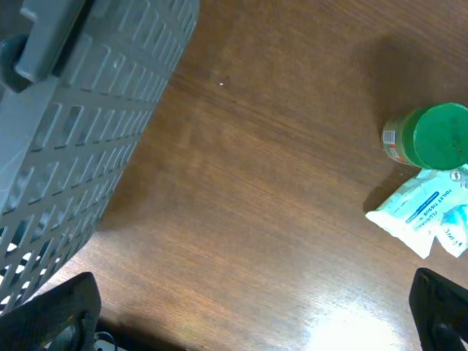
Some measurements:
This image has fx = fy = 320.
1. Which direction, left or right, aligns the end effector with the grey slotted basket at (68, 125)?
I'm going with left.
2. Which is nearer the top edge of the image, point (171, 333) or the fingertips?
The fingertips are closer to the top edge than point (171, 333).
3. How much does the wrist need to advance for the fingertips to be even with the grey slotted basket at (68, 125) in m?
Close to 0.105 meters.
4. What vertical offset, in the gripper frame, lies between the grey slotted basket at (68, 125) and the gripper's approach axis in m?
Moving 0.019 meters up aligns it.
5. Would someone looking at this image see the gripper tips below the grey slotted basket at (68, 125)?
Yes.
